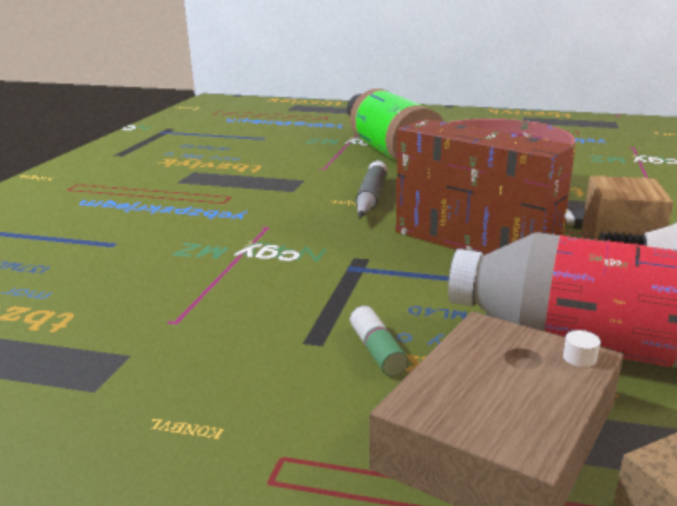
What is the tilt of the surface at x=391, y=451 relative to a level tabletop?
around 90 deg

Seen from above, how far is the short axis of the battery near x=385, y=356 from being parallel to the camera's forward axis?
around 73 deg

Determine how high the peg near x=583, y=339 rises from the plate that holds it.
around 1 centimetre

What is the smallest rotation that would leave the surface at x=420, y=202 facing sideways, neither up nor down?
around 0 deg

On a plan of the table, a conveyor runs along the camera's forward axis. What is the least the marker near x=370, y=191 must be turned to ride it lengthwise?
around 10 deg

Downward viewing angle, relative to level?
around 24 deg

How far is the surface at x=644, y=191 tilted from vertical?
around 89 deg

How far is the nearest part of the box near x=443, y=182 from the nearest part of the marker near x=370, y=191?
around 3 centimetres

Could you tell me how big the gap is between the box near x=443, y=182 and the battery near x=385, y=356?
around 12 centimetres

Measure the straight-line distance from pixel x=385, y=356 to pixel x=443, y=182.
around 17 centimetres

